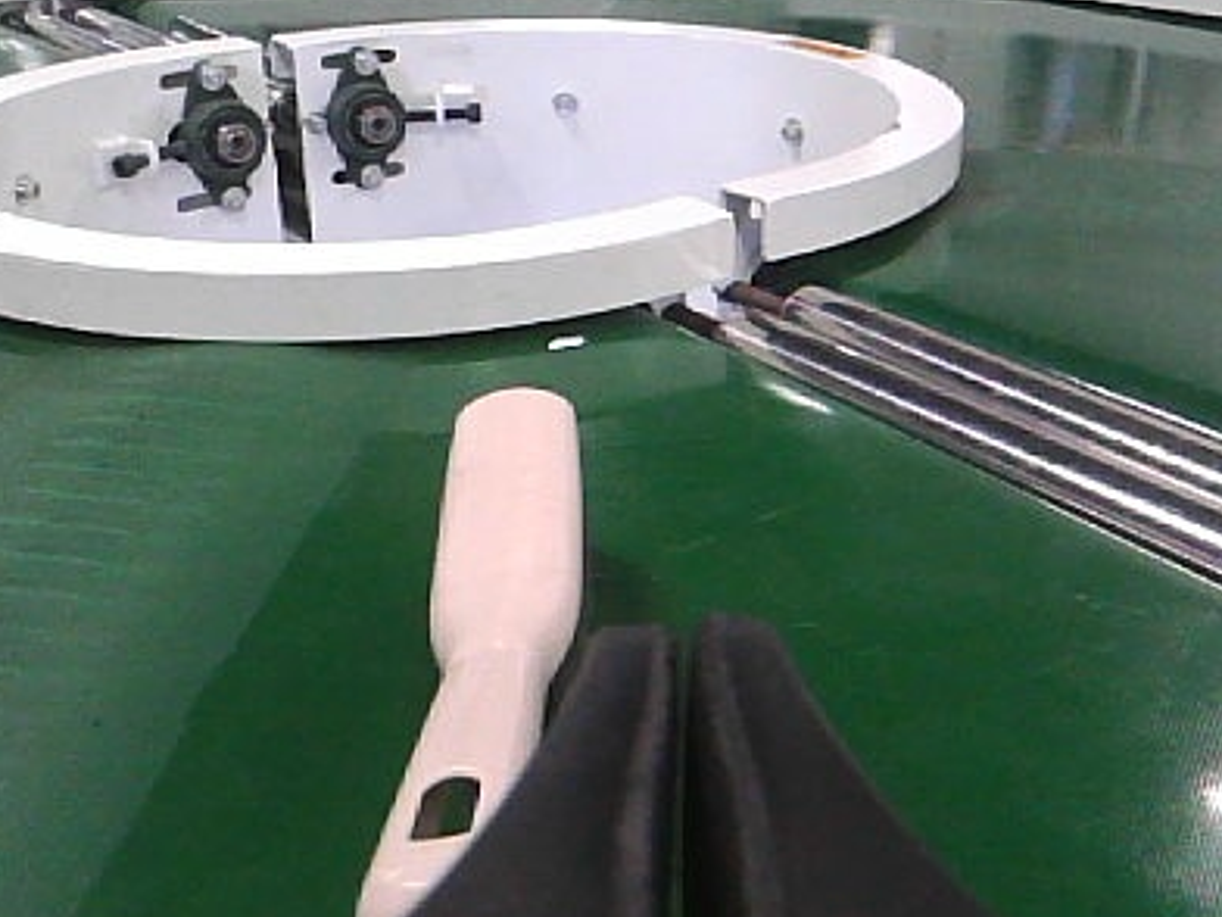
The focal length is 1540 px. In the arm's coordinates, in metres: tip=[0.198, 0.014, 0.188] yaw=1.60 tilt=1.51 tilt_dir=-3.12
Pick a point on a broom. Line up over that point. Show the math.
Broom: pixel (497, 594)
Going straight down, the gripper lands: below the image
Error right in the image ~ -0.040 m
Error up in the image ~ 0.215 m
Image right, in the arm's axes = (cos(yaw), sin(yaw)) = (cos(1.60), sin(1.60)) = (-0.029, 1.000)
Image up, in the arm's axes = (-sin(yaw), cos(yaw)) = (-1.000, -0.029)
Move = error right * image right + error up * image up = -0.040 * (-0.029, 1.000) + 0.215 * (-1.000, -0.029) = (-0.214, -0.046) m
Goal = tip + move = (0.198, 0.014) + (-0.214, -0.046) = (-0.016, -0.032) m
Distance to move = sqrt((-0.214)**2 + (-0.046)**2) = 0.219 m
Lined up before moving (within 0.02 m)? 0.219 >= 0.02, so no
